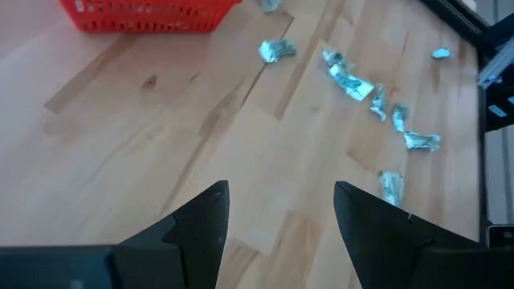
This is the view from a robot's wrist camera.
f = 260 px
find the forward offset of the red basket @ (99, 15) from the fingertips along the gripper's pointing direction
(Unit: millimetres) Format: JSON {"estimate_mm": 138}
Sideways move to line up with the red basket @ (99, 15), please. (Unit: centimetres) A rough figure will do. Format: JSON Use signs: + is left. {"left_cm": 14}
